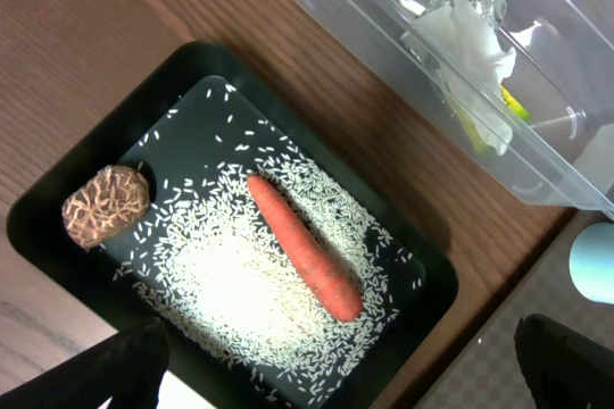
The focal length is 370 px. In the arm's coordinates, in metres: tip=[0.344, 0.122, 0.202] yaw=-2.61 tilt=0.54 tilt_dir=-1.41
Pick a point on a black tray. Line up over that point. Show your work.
Black tray: at (72, 266)
Spot straight below the gripper: (287, 258)
Gap right in the image ≈ -0.154 m
Gap up in the image ≈ -0.006 m
Image right, in the arm's axes = (cos(yaw), sin(yaw)) = (cos(-2.61), sin(-2.61)) = (-0.862, -0.507)
Image up, in the arm's axes = (-sin(yaw), cos(yaw)) = (0.507, -0.862)
Move = gap right * image right + gap up * image up = -0.154 * (-0.862, -0.507) + (-0.006) * (0.507, -0.862) = (0.130, 0.083) m
New position = tip + move = (0.344, 0.122) + (0.130, 0.083) = (0.474, 0.205) m
Distance to move = sqrt(0.130^2 + 0.083^2) = 0.154 m
Lined up before the move (within 0.02 m)? 0.154 >= 0.02, so no
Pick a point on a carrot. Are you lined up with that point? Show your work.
Carrot: at (322, 274)
Spot straight below the gripper: (287, 258)
Gap right in the image ≈ 0.025 m
Gap up in the image ≈ -0.011 m
Image right, in the arm's axes = (cos(yaw), sin(yaw)) = (cos(-2.61), sin(-2.61)) = (-0.862, -0.507)
Image up, in the arm's axes = (-sin(yaw), cos(yaw)) = (0.507, -0.862)
Move = gap right * image right + gap up * image up = 0.025 * (-0.862, -0.507) + (-0.011) * (0.507, -0.862) = (-0.027, -0.003) m
New position = tip + move = (0.344, 0.122) + (-0.027, -0.003) = (0.317, 0.119) m
Distance to move = sqrt((-0.027)^2 + (-0.003)^2) = 0.027 m
Lined up (within 0.02 m)? 0.027 >= 0.02, so no
